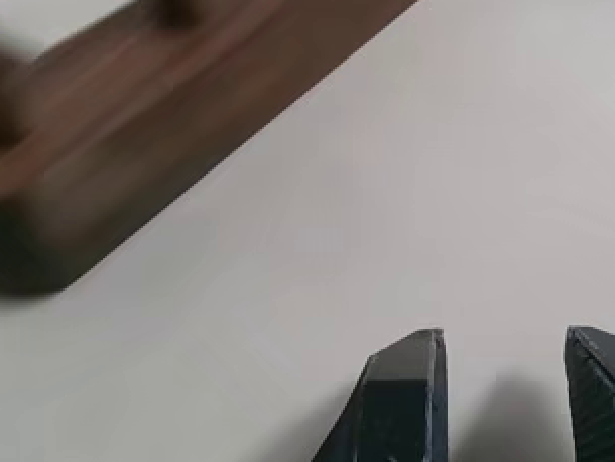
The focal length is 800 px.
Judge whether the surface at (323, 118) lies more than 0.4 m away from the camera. No.
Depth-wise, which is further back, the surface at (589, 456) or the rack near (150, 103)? The rack near (150, 103).
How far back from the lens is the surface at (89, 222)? 0.13 m.
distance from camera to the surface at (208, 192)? 0.14 m.
